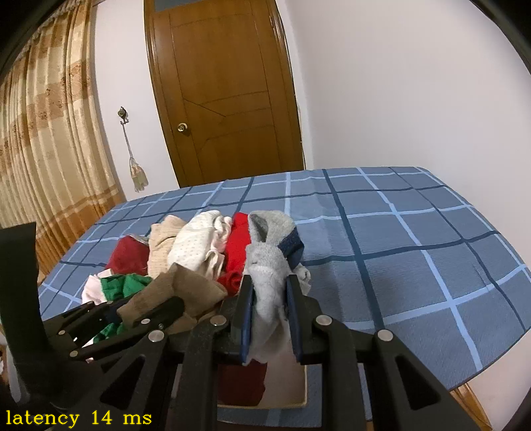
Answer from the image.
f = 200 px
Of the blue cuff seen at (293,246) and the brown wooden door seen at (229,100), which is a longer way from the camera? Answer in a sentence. Ranking the blue cuff seen at (293,246) and the brown wooden door seen at (229,100) by depth, the farther comes out as the brown wooden door.
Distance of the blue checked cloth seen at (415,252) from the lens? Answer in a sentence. From the lens, the blue checked cloth seen at (415,252) is about 24.1 centimetres away.
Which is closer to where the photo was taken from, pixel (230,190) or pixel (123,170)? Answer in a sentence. Comparing how far pixel (230,190) and pixel (123,170) are from the camera, the nearer is pixel (230,190).
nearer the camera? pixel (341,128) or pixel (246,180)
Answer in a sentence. Depth-wise, of pixel (341,128) and pixel (246,180), the nearer is pixel (246,180).
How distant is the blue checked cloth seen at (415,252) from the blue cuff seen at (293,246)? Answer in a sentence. The distance from the blue cuff seen at (293,246) to the blue checked cloth seen at (415,252) is 23.4 centimetres.
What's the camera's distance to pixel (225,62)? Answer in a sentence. The camera sees pixel (225,62) at a depth of 96.8 centimetres.
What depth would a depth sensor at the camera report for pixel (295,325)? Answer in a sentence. The estimated depth of pixel (295,325) from the camera is 7.6 centimetres.
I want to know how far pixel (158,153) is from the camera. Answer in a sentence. Seen from the camera, pixel (158,153) lies at a depth of 116.4 centimetres.
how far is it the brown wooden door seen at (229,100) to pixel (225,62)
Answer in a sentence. Going straight from the brown wooden door seen at (229,100) to pixel (225,62) covers 27.9 centimetres.
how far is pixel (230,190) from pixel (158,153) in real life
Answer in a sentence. A straight line from pixel (158,153) to pixel (230,190) would be 97.2 centimetres long.
